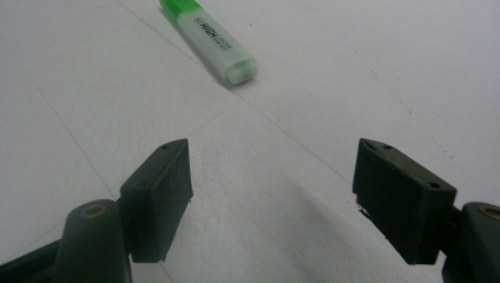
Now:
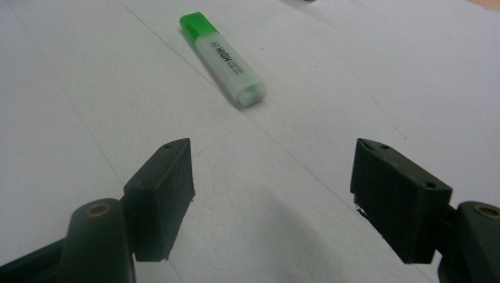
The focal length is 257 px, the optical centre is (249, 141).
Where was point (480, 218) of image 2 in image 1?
on the gripper
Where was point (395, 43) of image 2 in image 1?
[392, 15]
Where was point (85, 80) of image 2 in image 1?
[54, 64]
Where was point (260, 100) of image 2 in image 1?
[251, 78]
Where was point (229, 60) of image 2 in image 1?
[215, 36]
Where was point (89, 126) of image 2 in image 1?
[59, 114]
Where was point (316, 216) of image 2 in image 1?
[321, 199]
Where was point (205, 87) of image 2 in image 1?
[190, 67]
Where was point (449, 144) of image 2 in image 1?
[457, 116]
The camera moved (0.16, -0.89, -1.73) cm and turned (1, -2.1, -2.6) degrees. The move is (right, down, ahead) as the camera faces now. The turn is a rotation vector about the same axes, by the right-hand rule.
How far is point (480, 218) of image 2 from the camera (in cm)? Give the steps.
Match in image 1: it moves with the camera, so can't triangulate
Depth ≈ 6.1 cm
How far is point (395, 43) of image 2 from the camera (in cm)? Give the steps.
Match in image 1: (392, 15)
Lens distortion: small
Without the rotation = (392, 15) rotated by (-1, 2.1, 2.6) degrees = (409, 25)
Shift in y = 25 − 43 = -18 px
Pixels from centre = 25 − 141 = -116 px
Depth = (focal length × move down − pixels from centre × move ahead) ÷ shift = (257 × (-0.89) − (-116) × (-1.73)) ÷ (-18) = (-228.73 − 200.68) ÷ (-18) = -429.41 ÷ (-18) = 23.9 cm
